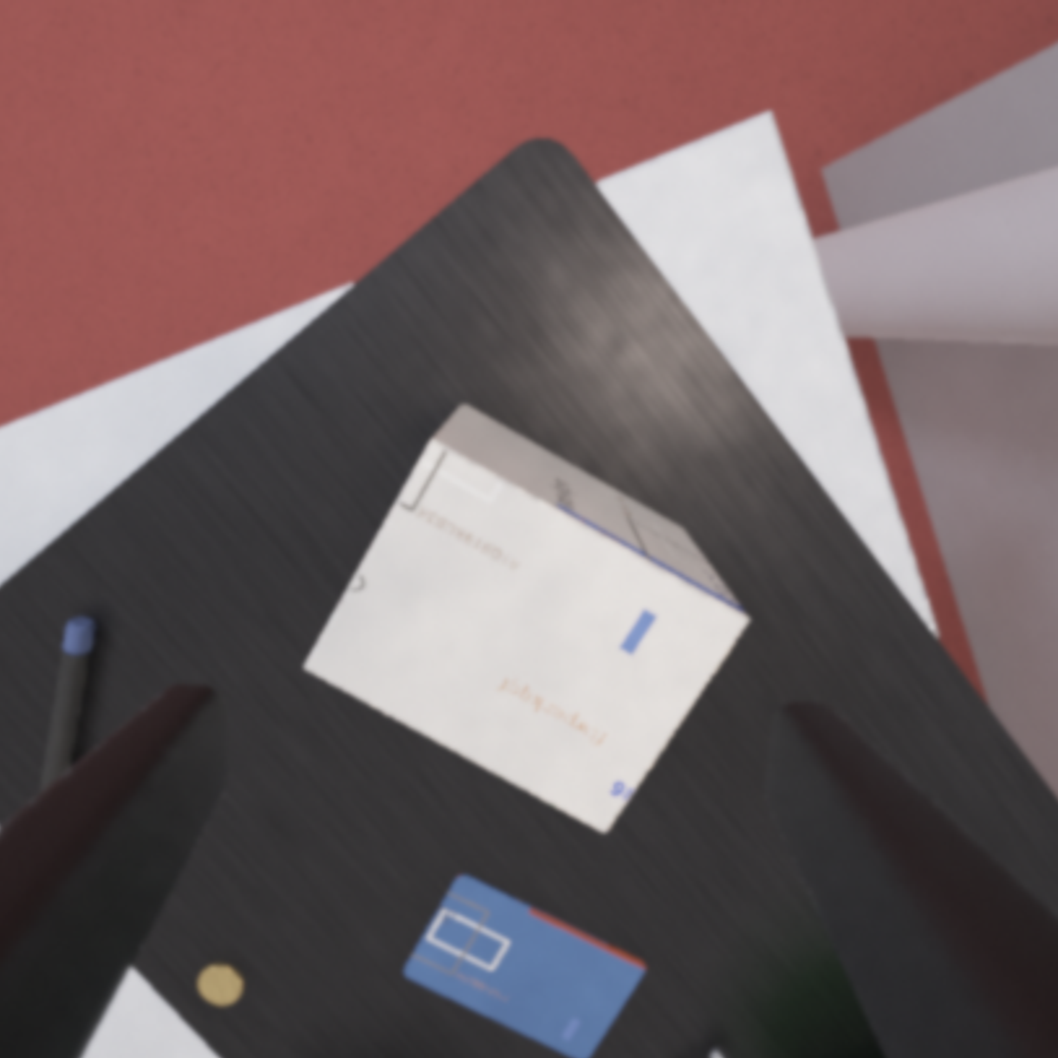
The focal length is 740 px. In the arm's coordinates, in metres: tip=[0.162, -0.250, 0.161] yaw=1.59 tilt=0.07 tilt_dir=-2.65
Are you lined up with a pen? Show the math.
Pen: at (68, 700)
Going straight down, the gripper lands at: (514, 523)
Offset right in the image: about -0.171 m
Offset up in the image: about -0.098 m
Image right, in the arm's axes = (cos(yaw), sin(yaw)) = (cos(1.59), sin(1.59)) = (-0.019, 1.000)
Image up, in the arm's axes = (-sin(yaw), cos(yaw)) = (-1.000, -0.019)
Move = offset right * image right + offset up * image up = -0.171 * (-0.019, 1.000) + (-0.098) * (-1.000, -0.019) = (0.101, -0.169) m
Goal = tip + move = (0.162, -0.250) + (0.101, -0.169) = (0.263, -0.419) m
Length of the move = sqrt(0.101^2 + (-0.169)^2) = 0.197 m
Lined up (within 0.02 m)? 0.197 >= 0.02, so no
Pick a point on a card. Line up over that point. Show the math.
Card: at (523, 968)
Going straight down, the gripper lands at: (514, 523)
Offset right in the image: about 0.007 m
Offset up in the image: about -0.212 m
Image right, in the arm's axes = (cos(yaw), sin(yaw)) = (cos(1.59), sin(1.59)) = (-0.019, 1.000)
Image up, in the arm's axes = (-sin(yaw), cos(yaw)) = (-1.000, -0.019)
Move = offset right * image right + offset up * image up = 0.007 * (-0.019, 1.000) + (-0.212) * (-1.000, -0.019) = (0.212, 0.011) m
Goal = tip + move = (0.162, -0.250) + (0.212, 0.011) = (0.374, -0.239) m
Length of the move = sqrt(0.212^2 + 0.011^2) = 0.212 m
Lined up before moving (within 0.02 m)? 0.212 >= 0.02, so no
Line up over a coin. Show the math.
Coin: at (219, 983)
Going straight down, the gripper lands at: (514, 523)
Offset right in the image: about -0.120 m
Offset up in the image: about -0.227 m
Image right, in the arm's axes = (cos(yaw), sin(yaw)) = (cos(1.59), sin(1.59)) = (-0.019, 1.000)
Image up, in the arm's axes = (-sin(yaw), cos(yaw)) = (-1.000, -0.019)
Move = offset right * image right + offset up * image up = -0.120 * (-0.019, 1.000) + (-0.227) * (-1.000, -0.019) = (0.229, -0.116) m
Goal = tip + move = (0.162, -0.250) + (0.229, -0.116) = (0.391, -0.366) m
Length of the move = sqrt(0.229^2 + (-0.116)^2) = 0.257 m
Lined up before moving (within 0.02 m)? 0.257 >= 0.02, so no
